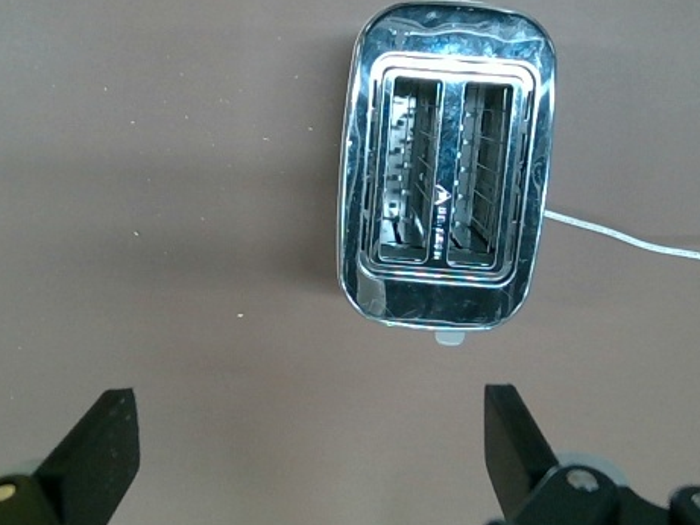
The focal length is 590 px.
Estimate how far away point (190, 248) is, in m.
0.639
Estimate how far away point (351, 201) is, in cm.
44.4
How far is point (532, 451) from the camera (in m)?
0.116
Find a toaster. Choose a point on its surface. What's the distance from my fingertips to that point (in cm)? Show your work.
Where the fingertips would meet: at (311, 396), depth ≈ 16.4 cm
Toaster: at (450, 188), depth ≈ 43.5 cm
Forward = object depth − fingertip depth = 43.5 − 16.4 = 27.1 cm
Right of the fingertips ≈ 8.5 cm
Down from the fingertips ≈ -5.5 cm
Total distance = √(forward² + right² + down²) = √(27.1² + 8.5² + (-5.5)²) = 28.9 cm
